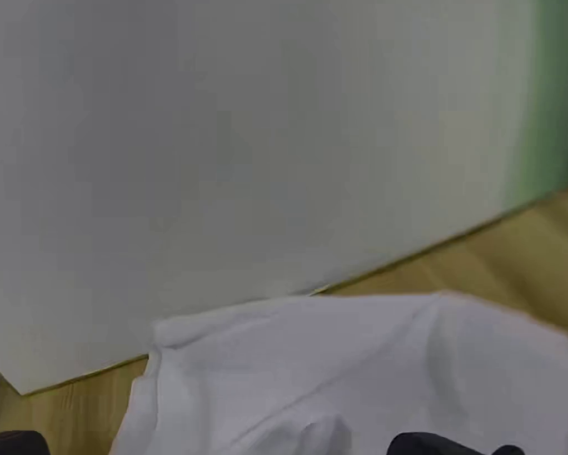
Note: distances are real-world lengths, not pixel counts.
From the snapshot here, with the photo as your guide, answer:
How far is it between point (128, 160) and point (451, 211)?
37.4 cm

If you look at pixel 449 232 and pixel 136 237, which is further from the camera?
pixel 449 232

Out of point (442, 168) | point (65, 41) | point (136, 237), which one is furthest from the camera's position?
point (442, 168)

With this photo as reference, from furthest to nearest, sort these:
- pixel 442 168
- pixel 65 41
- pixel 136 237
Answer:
1. pixel 442 168
2. pixel 136 237
3. pixel 65 41

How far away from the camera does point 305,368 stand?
9.60 inches

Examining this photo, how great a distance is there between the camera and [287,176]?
0.284 m

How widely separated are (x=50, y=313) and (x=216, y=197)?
19.5 centimetres

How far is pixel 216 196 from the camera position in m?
0.266

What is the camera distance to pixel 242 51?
0.763 feet

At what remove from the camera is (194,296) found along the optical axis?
0.291 metres

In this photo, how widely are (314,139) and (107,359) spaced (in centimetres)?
30.2

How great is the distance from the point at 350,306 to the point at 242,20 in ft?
0.866

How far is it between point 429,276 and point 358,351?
127 mm

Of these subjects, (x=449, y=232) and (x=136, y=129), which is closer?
(x=136, y=129)

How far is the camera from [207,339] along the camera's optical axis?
0.270m

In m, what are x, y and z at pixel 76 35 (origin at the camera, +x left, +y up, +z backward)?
(0.142, 0.155, -0.178)

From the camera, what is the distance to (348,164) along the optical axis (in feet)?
1.000

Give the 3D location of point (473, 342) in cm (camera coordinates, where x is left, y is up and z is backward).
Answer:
(-17.1, -8.9, -23.7)

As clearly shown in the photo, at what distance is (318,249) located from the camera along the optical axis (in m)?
0.326

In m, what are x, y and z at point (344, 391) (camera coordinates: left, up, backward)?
(-0.052, -0.124, -0.223)

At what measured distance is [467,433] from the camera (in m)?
0.176

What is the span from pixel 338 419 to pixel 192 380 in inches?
4.99
